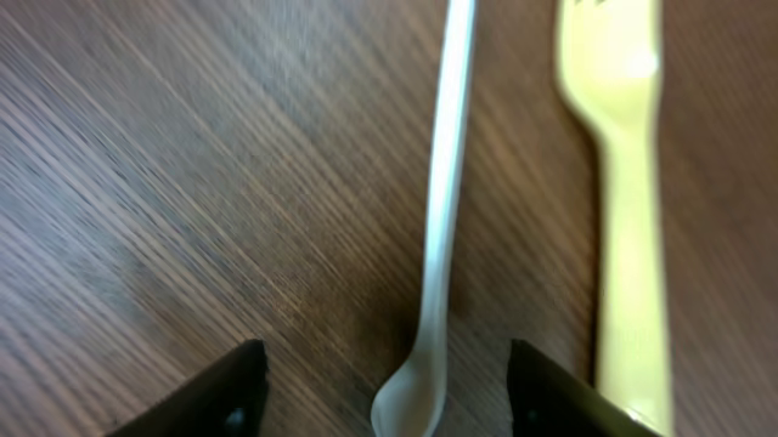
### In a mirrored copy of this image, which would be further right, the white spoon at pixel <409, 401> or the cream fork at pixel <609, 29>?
the white spoon

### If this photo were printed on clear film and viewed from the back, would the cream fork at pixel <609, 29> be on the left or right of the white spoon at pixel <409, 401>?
left

